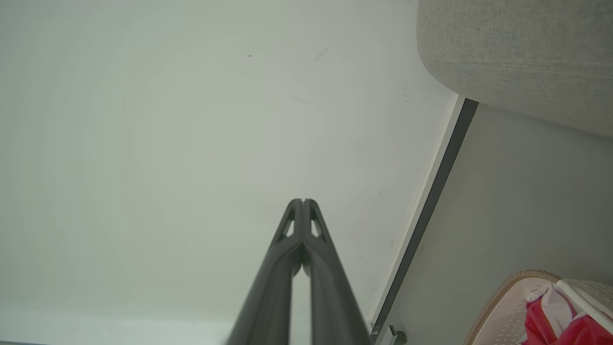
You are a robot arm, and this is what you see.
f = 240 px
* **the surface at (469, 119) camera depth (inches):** 24.3
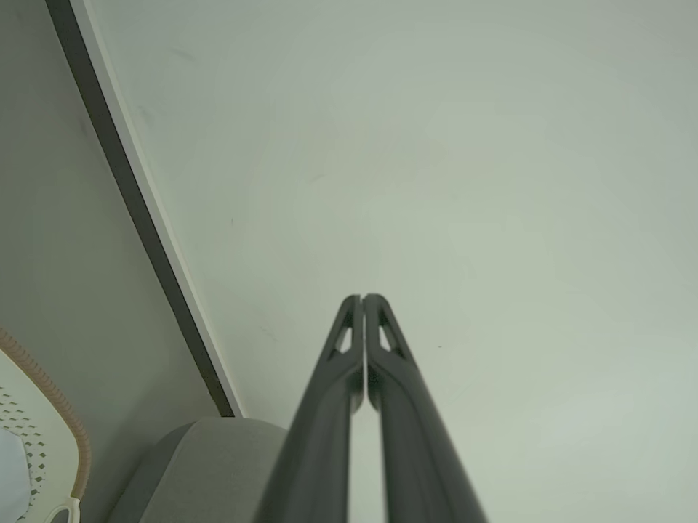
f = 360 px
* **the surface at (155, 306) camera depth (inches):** 29.5
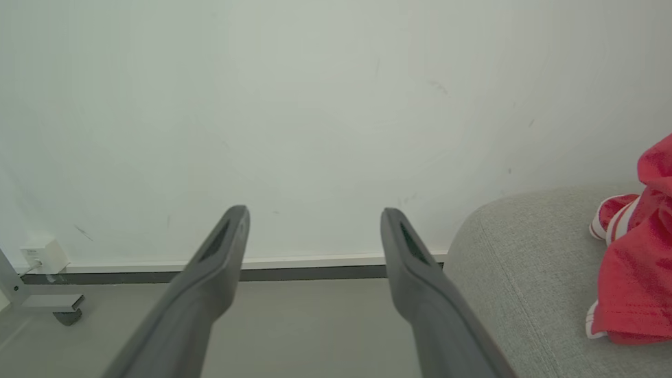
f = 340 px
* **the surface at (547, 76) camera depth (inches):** 22.4
